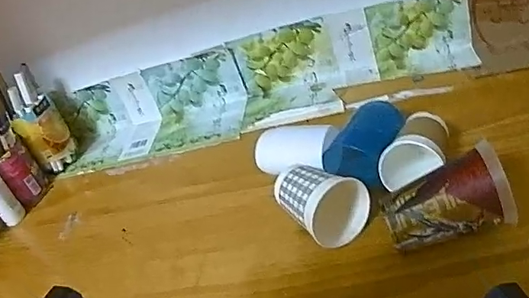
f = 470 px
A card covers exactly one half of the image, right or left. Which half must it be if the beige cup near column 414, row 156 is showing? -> Left
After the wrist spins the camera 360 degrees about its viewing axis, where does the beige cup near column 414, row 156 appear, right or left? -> Right
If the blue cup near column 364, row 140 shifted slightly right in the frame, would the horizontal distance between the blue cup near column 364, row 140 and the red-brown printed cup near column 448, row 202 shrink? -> Yes
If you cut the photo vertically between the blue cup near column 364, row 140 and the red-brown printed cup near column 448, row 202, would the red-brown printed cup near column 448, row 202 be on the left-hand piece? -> No
